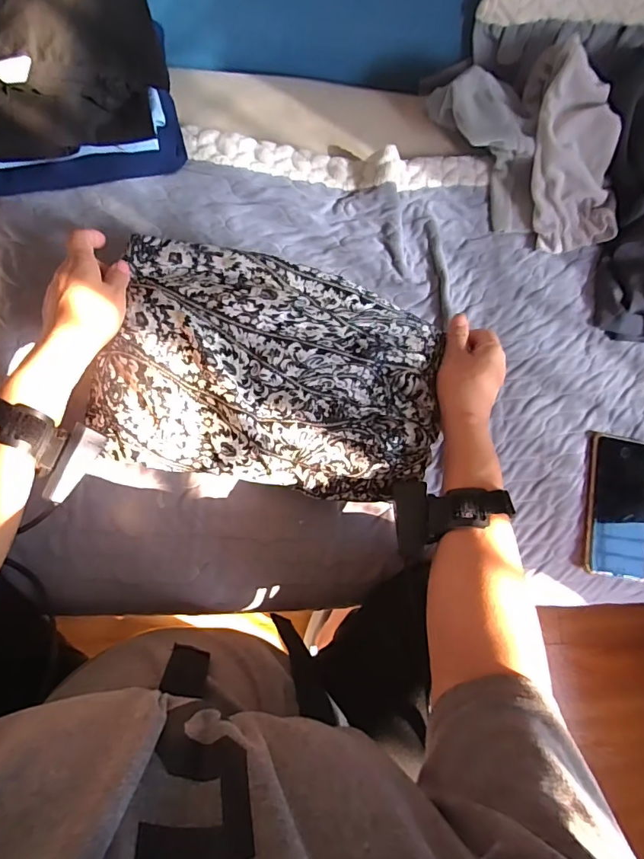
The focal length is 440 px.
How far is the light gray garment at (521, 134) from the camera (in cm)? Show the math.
Endpoints: (473, 64), (577, 250)
Real size ≈ 25.4 cm
Size in the image = √((577 - 473)² + (250 - 64)²) = 213 px
Depth = focal length · real size / size in the image = 440 · 25.4 / 213 = 52.5 cm
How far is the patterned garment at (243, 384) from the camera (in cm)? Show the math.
Endpoints: (94, 366), (440, 427)
Real size ≈ 35.2 cm
Size in the image = √((440 - 94)² + (427 - 366)²) = 351 px
Depth = focal length · real size / size in the image = 440 · 35.2 / 351 = 44.1 cm
